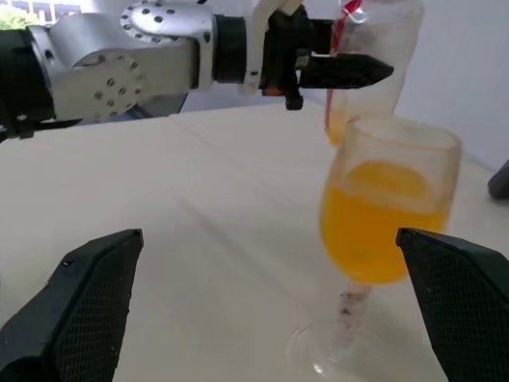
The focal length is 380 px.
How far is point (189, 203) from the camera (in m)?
0.455
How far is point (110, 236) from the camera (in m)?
0.091
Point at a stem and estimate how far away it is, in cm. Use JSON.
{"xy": [354, 299], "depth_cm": 23.3}
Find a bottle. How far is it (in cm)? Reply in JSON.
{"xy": [379, 22], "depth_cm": 26.5}
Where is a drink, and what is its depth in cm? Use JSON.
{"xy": [384, 196], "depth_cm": 18.7}
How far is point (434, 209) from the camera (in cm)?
19.0
